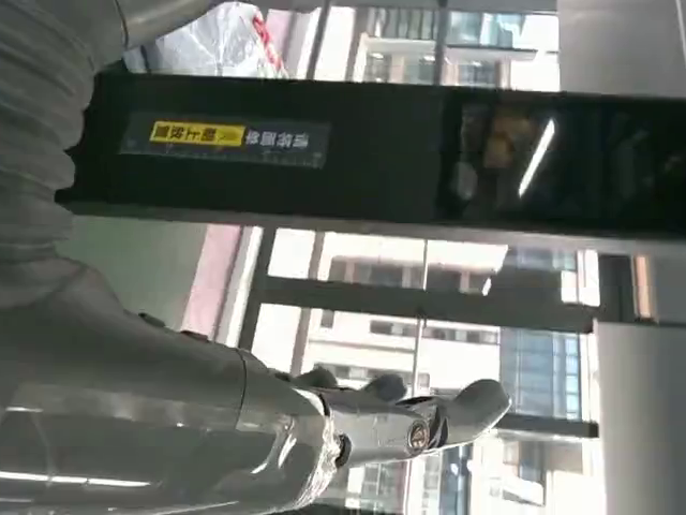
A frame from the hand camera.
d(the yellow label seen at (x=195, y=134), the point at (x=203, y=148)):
1.8 centimetres
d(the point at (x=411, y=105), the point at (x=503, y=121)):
8.7 centimetres
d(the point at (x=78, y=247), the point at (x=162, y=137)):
19.8 centimetres
